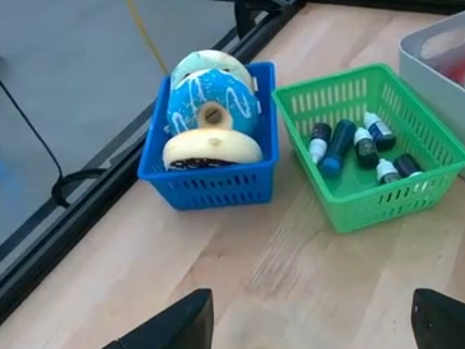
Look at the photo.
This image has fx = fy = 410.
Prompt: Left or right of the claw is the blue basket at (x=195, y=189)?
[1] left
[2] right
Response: 1

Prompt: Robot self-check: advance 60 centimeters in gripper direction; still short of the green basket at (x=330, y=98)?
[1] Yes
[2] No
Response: 2

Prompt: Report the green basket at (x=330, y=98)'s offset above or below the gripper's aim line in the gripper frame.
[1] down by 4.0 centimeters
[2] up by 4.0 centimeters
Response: 2

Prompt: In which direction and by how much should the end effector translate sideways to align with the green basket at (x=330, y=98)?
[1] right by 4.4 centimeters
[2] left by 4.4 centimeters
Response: 1

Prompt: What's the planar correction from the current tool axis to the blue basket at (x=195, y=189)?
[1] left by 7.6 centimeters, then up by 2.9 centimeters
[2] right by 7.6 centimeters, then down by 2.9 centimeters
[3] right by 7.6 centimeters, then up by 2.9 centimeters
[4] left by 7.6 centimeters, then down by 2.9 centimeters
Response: 4

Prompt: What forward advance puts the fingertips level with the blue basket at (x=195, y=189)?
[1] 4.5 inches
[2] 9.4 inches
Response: 2

